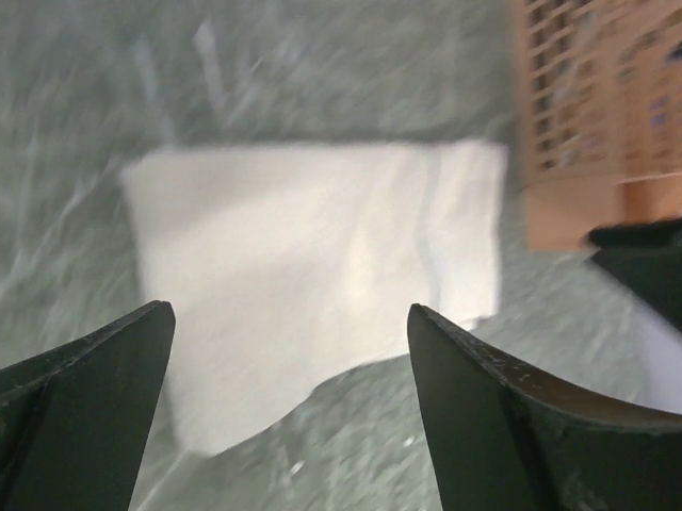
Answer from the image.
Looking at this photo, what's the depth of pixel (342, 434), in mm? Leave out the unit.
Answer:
339
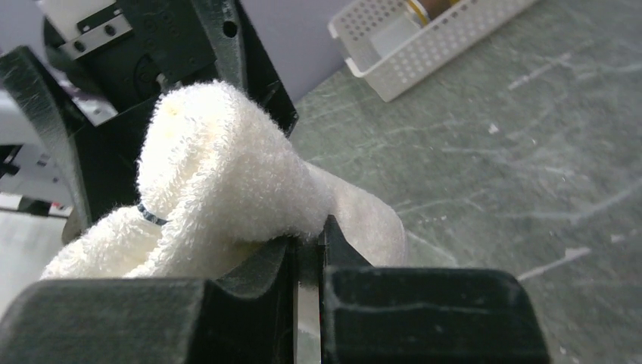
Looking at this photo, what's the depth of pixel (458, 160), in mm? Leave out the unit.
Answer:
438
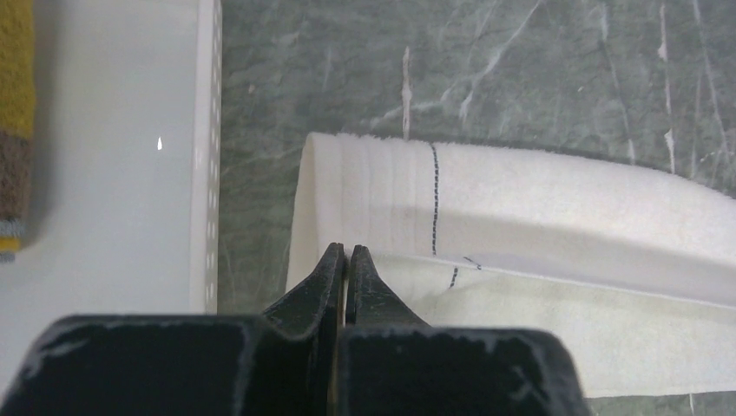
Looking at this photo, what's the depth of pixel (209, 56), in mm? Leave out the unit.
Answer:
212
